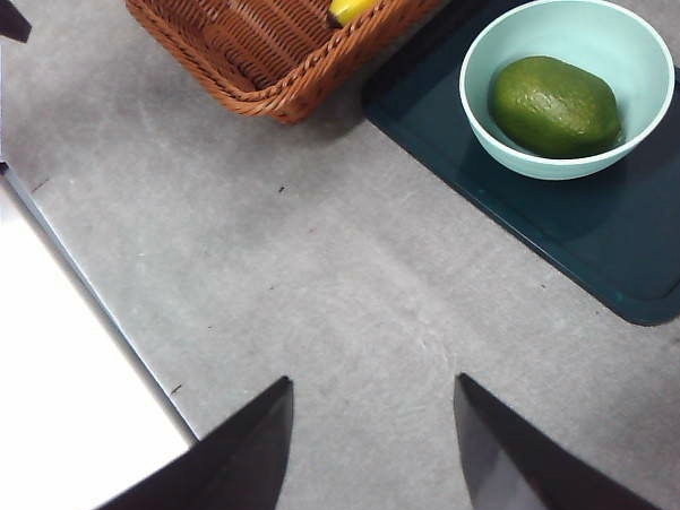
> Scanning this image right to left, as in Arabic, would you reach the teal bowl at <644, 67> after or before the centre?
before
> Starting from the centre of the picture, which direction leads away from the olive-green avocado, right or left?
left
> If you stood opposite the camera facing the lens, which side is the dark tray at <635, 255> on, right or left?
left
